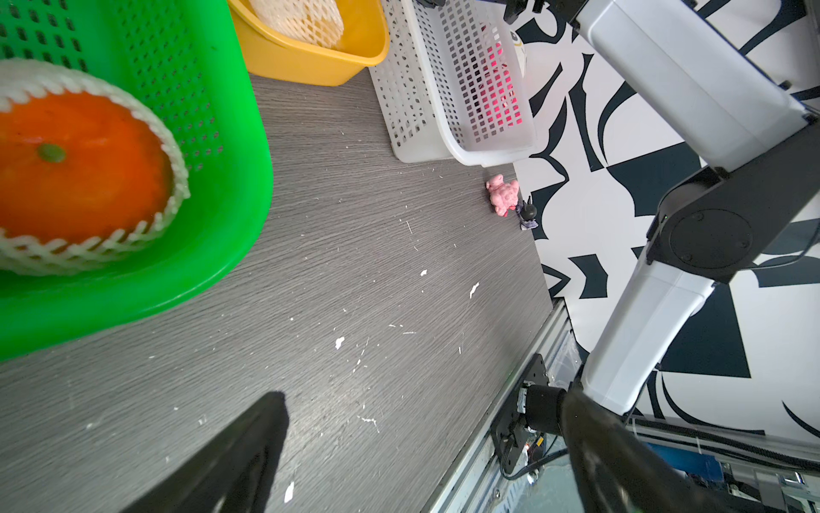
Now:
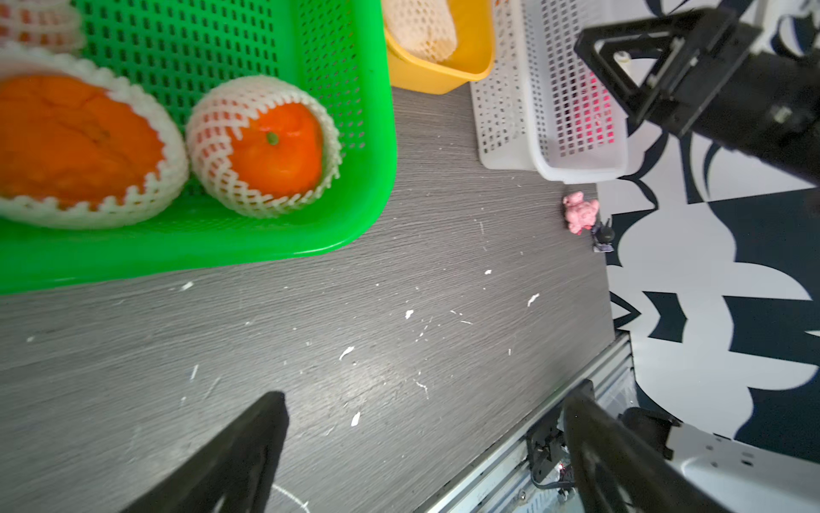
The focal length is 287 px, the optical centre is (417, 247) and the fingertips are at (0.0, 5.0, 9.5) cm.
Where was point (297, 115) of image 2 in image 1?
[95, 115]
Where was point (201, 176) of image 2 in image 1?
out of view
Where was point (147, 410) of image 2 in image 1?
out of view
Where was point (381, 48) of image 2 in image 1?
[226, 19]
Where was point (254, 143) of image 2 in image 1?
[9, 162]
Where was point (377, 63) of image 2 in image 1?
[221, 38]
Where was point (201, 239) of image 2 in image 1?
out of view
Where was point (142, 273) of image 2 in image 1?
out of view
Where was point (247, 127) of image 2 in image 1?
out of view
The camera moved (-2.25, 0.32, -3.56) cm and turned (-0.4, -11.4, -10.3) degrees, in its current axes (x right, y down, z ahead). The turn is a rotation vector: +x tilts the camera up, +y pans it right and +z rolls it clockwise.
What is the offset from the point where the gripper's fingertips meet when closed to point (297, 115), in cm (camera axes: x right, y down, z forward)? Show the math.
In image 1: (95, 115)
Lens distortion: small
With the camera's turn undone = (95, 115) rotated by (0.4, 11.4, 10.3) degrees = (223, 92)
Shift in x = 223 - 297 = -74 px
Pixels from centre = 223 - 417 = -194 px
Depth = (focal length * move right - pixels from centre * move ahead) / shift = (287 * (-2.25) - (-194) * (-3.56)) / (-74) = (-645.75 - 690.64) / (-74) = -1336.39 / (-74) = 18.1 cm
Right of the camera ~ -7.6 cm
Down from the camera ~ -7.8 cm
From the fingertips = (right, down, depth) - fingertips = (-7.6, -7.8, 18.1) - (0.0, 5.0, 9.5) = (-7.6, -12.8, 8.6) cm
Between the fingers? no
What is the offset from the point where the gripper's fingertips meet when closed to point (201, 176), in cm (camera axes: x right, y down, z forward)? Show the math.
In image 1: out of view, so can't triangulate
Estimated depth ~ 16.5 cm
Right of the camera ~ -12.5 cm
Down from the camera ~ -3.8 cm
From the fingertips = (right, down, depth) - fingertips = (-12.5, -3.8, 16.5) - (0.0, 5.0, 9.5) = (-12.5, -8.8, 7.0) cm
Between the fingers? no
